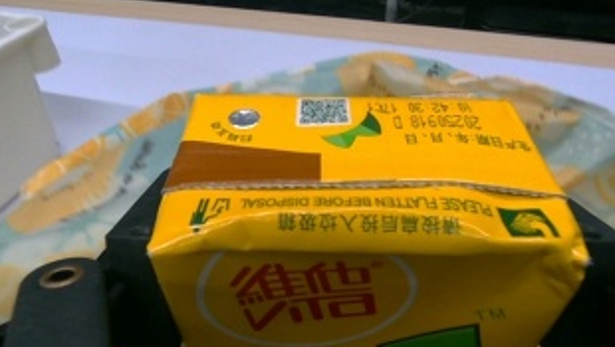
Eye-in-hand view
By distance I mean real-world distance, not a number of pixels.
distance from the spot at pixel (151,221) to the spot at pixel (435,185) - 4 cm.
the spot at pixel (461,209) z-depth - 6 cm.
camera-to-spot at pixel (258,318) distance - 6 cm.
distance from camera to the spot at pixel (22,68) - 22 cm.
